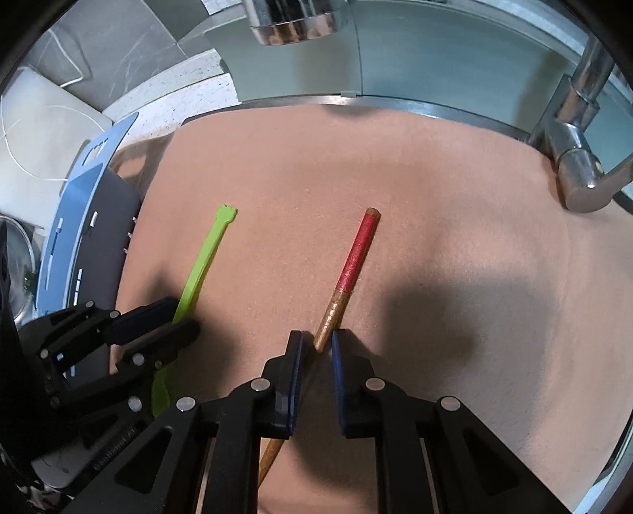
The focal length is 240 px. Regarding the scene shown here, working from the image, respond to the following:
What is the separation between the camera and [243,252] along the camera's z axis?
146 mm

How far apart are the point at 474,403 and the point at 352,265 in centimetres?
10.3

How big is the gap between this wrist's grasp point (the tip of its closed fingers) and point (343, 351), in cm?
3.1

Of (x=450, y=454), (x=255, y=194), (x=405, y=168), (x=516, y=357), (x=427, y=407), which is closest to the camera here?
(x=450, y=454)

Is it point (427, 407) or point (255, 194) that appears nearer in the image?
point (427, 407)

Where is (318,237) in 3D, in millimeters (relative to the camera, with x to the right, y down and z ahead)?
(0, -21, 136)

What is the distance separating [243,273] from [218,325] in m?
0.037

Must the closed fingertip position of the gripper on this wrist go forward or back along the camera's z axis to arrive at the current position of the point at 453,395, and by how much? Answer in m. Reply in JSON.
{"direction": "back", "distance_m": 0.027}

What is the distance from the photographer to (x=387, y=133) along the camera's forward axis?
5.45 inches

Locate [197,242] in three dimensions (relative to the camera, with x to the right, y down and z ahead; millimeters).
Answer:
(-86, -23, 159)

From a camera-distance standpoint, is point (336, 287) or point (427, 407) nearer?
point (427, 407)

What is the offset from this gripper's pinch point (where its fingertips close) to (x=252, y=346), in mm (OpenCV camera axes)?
(-39, 5, 4)

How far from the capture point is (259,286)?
139 millimetres

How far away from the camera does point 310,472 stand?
0.109 m

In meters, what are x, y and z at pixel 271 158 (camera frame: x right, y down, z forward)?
(-0.033, -0.083, 0.157)

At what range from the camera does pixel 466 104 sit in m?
0.154

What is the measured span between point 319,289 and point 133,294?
0.560 feet

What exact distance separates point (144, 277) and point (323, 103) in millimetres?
226

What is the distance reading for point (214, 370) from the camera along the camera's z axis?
13.6 cm

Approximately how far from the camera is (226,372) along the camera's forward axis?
134 mm

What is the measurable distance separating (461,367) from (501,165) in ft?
0.431

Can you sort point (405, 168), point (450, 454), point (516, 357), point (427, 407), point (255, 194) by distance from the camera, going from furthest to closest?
point (255, 194)
point (405, 168)
point (516, 357)
point (427, 407)
point (450, 454)

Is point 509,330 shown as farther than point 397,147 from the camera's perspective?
No

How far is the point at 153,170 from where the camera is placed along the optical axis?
21.3 cm

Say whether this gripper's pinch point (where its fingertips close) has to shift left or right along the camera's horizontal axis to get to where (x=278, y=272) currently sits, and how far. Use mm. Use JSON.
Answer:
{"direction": "left", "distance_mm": 24}

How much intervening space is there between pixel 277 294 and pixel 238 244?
0.140 ft

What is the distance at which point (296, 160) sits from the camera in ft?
0.494
